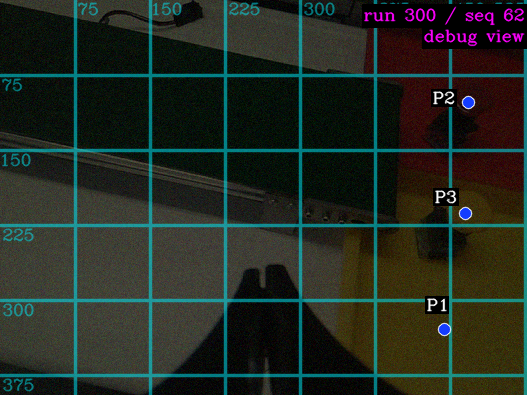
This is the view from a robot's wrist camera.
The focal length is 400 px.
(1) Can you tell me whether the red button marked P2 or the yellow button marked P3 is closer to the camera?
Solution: The yellow button
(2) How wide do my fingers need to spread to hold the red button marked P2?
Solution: Approx. 3.7 cm
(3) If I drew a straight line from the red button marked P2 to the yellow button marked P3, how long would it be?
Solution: Approx. 12.3 cm
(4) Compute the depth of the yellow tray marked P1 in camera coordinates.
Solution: Approx. 35.8 cm
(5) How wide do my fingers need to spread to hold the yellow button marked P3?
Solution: Approx. 3.7 cm
